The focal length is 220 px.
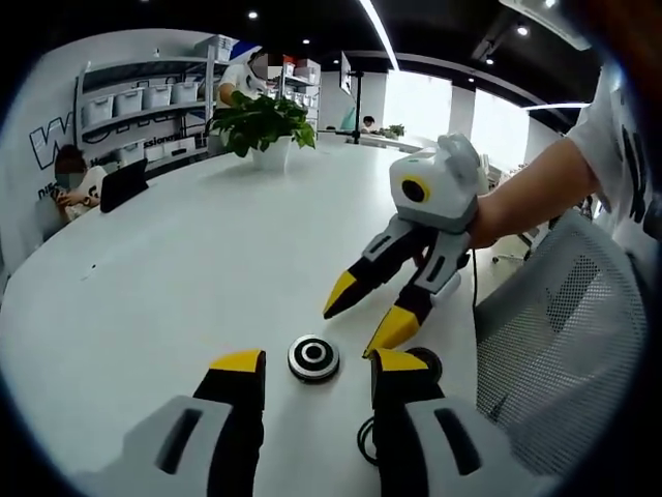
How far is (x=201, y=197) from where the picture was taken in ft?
1.670

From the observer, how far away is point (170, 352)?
0.159 metres

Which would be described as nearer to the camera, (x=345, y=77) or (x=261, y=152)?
(x=261, y=152)

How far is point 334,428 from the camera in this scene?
0.126 m

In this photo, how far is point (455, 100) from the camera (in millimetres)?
3630

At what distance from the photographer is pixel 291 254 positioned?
0.313 m

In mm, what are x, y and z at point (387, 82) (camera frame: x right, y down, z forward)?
(1478, -4175, 4052)

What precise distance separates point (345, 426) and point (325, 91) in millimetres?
6172

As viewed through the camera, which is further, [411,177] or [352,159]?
[352,159]

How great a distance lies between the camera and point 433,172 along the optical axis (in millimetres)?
150

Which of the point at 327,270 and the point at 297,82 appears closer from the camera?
the point at 327,270

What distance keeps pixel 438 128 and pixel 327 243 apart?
545.6cm

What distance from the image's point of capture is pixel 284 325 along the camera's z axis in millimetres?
209

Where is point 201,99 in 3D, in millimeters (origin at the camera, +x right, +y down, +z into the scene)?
(-1470, -1766, 1767)

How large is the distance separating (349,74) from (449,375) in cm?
224.3

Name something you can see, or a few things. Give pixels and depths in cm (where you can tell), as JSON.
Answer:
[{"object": "potted plant", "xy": [261, 121], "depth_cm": 59.5}, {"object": "mesh chair", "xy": [560, 341]}]

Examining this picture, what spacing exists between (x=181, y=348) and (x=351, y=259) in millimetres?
245

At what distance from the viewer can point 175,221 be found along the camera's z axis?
389 millimetres
